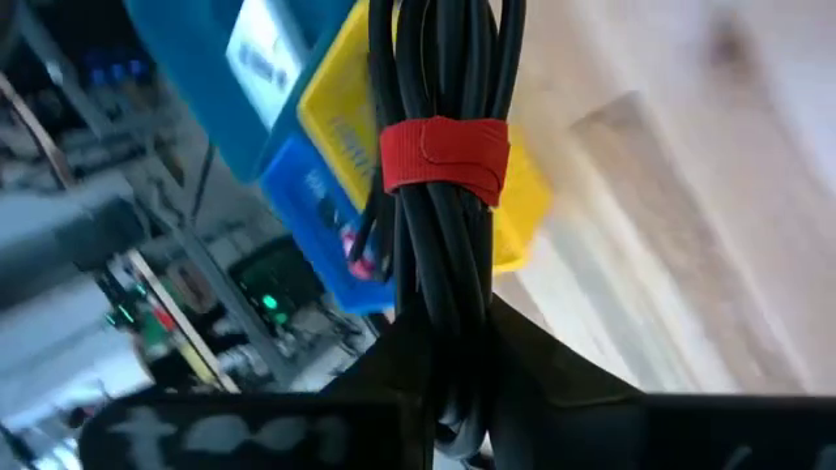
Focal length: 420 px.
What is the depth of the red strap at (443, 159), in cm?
8.7
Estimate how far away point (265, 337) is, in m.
2.73
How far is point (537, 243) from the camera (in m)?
0.28
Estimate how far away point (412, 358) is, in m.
0.07
